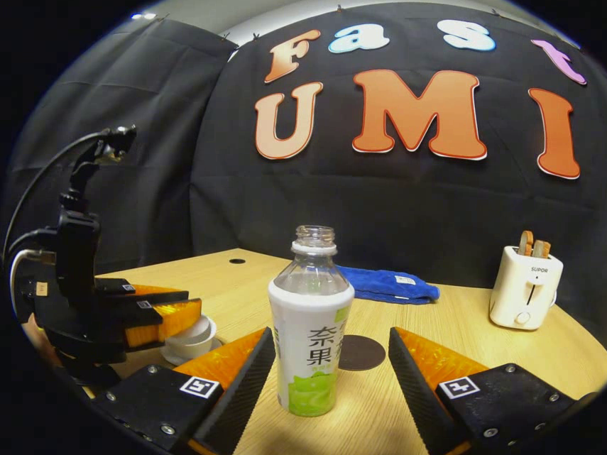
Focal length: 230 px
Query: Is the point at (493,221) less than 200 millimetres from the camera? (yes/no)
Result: No
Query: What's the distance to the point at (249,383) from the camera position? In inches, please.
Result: Looks like 3.4 inches.
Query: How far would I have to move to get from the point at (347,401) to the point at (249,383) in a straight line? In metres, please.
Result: 0.152 metres or so.
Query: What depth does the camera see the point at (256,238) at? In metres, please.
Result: It's about 0.779 metres away.
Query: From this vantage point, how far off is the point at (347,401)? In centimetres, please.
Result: 16.3 centimetres from the camera.
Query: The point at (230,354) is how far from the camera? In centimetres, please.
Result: The depth is 10.5 centimetres.
